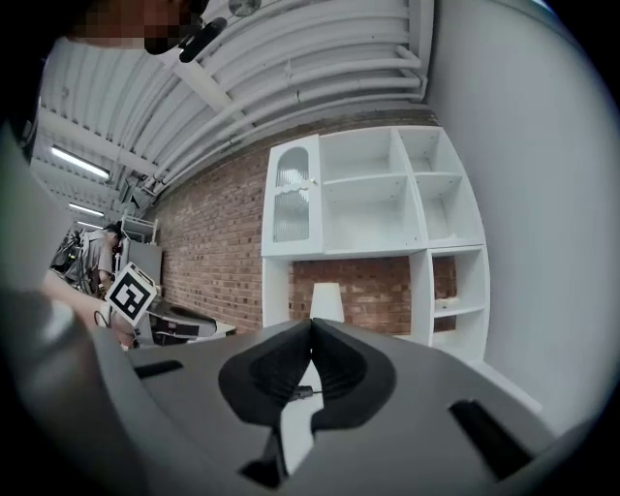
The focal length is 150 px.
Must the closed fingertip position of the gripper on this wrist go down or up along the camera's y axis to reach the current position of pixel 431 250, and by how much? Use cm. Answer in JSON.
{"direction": "up", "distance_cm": 4.0}

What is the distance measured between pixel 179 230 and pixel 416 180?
2525 millimetres

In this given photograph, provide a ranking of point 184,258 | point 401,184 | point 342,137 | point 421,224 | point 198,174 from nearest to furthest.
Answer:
1. point 421,224
2. point 401,184
3. point 342,137
4. point 184,258
5. point 198,174

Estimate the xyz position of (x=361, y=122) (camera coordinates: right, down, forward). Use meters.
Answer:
(0.430, -1.084, 1.015)

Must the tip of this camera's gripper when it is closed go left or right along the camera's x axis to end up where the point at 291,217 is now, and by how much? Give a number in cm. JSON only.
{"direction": "left", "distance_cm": 8.9}

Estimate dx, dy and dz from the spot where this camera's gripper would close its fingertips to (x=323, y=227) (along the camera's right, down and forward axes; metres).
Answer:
(0.052, -0.135, 0.496)

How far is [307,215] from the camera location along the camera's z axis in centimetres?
62.8

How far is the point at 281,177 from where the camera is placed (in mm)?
713

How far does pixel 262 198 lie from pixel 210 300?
107.9cm

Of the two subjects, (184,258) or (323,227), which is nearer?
(323,227)

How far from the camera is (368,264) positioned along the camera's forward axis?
2.712 ft

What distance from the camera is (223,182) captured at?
1411 mm

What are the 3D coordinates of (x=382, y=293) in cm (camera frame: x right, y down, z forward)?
(40.1, 26.5, 77.7)

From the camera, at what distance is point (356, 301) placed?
0.81 meters

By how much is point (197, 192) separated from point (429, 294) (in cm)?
245.2

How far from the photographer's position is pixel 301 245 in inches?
24.11

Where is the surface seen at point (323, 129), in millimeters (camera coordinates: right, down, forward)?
(97, -1067, 1119)

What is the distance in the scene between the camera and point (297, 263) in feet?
3.17

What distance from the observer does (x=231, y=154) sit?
4.885 feet

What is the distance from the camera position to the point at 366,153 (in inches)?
31.54

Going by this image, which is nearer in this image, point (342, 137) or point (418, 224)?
point (418, 224)

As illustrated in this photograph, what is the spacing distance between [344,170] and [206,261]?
1484 mm

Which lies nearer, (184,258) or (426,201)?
(426,201)

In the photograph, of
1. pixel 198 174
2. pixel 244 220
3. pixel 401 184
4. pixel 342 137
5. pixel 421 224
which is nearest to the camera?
pixel 421 224

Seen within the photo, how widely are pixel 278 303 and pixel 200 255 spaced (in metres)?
1.19

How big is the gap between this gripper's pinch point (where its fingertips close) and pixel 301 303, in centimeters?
86.9

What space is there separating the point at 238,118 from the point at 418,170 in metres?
1.77
